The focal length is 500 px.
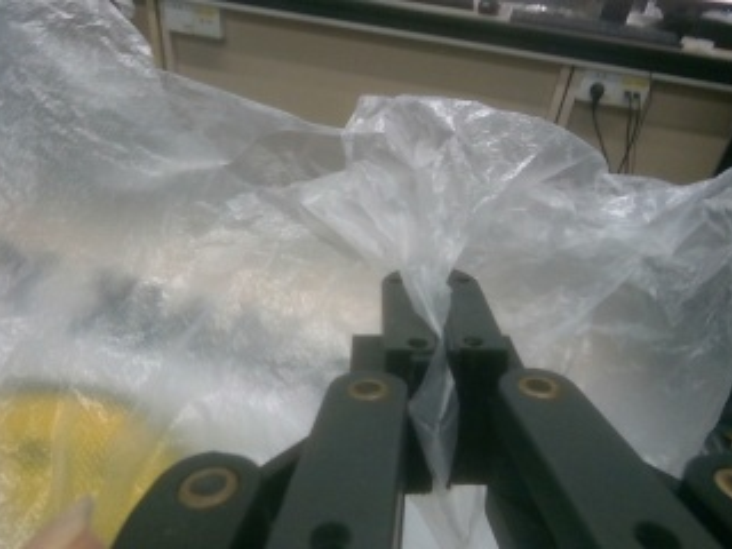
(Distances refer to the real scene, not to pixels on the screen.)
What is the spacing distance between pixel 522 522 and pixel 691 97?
5.114 feet

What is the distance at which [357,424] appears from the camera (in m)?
0.066

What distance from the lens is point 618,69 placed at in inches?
50.98

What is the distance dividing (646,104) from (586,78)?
172 mm

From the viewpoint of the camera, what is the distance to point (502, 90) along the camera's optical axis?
55.21 inches

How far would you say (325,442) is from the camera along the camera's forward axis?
0.063 m

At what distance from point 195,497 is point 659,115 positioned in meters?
1.573

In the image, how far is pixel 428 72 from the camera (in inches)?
55.97

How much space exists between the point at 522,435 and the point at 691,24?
5.881 feet

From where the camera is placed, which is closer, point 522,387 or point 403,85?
point 522,387

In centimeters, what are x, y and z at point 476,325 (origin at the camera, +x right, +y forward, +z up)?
(2.0, 8.9, -0.9)

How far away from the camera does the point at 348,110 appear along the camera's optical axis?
1538 mm

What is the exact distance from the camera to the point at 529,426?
0.063 m

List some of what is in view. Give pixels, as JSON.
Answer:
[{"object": "film", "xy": [435, 300]}]

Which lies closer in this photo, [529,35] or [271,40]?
[529,35]

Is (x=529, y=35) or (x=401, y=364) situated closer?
(x=401, y=364)

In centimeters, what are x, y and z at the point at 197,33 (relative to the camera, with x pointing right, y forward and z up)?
(-51.0, 152.1, 73.4)

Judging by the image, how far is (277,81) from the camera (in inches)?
60.84
